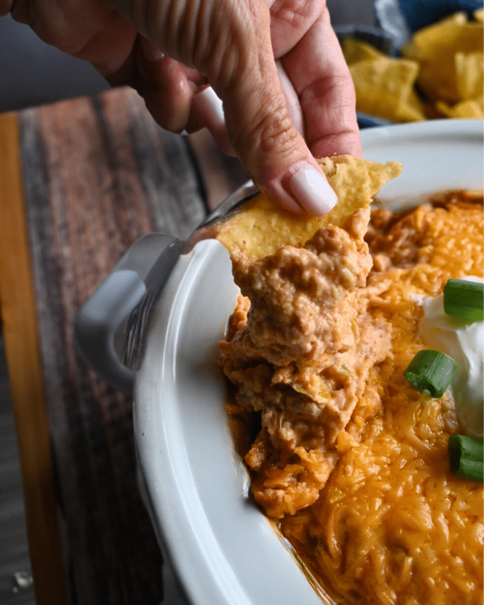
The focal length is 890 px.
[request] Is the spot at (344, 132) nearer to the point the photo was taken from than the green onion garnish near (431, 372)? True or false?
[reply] false
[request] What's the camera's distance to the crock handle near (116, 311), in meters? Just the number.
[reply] 0.369
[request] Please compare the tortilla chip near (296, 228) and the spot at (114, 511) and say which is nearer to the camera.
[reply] tortilla chip near (296, 228)
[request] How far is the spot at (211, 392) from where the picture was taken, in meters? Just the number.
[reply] 0.325
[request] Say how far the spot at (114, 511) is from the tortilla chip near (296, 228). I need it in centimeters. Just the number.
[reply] 20.6
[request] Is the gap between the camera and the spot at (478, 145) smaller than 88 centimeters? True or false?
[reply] true
